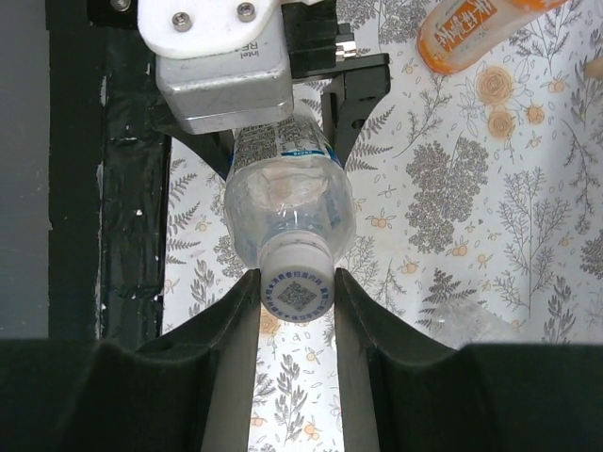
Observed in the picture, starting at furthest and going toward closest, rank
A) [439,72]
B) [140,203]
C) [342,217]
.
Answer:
1. [140,203]
2. [439,72]
3. [342,217]

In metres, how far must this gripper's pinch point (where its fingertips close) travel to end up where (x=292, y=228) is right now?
0.02

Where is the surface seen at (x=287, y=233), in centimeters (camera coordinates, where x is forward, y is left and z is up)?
(15.3, 0.6, -0.1)

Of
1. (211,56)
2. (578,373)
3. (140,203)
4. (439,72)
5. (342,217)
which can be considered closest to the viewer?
(578,373)

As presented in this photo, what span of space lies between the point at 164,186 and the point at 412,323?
1.024 feet

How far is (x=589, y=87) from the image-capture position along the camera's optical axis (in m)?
0.39

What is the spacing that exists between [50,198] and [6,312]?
0.451 feet

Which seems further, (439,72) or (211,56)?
(439,72)

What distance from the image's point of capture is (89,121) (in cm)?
38.2

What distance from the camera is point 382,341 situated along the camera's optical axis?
0.256ft

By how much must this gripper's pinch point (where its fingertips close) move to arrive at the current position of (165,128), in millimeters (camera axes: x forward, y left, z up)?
(27, 64, 68)

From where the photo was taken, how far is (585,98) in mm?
394

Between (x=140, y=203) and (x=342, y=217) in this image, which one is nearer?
(x=342, y=217)

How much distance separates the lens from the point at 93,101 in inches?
14.96

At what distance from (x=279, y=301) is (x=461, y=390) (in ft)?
0.37

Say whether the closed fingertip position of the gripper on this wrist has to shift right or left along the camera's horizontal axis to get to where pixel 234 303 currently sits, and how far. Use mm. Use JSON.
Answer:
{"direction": "left", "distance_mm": 18}

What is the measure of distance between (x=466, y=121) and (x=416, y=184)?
0.08 meters

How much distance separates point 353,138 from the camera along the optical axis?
0.737 feet

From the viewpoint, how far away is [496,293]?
41.5cm

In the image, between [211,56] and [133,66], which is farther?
[133,66]

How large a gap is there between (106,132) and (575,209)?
0.52m

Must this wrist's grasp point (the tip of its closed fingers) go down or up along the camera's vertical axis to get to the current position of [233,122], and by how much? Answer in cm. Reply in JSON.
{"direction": "up", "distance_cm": 5.7}

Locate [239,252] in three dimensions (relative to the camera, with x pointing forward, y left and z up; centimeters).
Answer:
(18.7, 3.1, -1.1)

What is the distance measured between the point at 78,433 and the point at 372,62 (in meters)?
0.17

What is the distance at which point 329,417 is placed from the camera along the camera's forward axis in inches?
16.78

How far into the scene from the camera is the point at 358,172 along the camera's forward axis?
39.6cm

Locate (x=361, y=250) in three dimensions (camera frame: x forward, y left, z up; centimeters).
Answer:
(40.5, -6.5, -2.2)
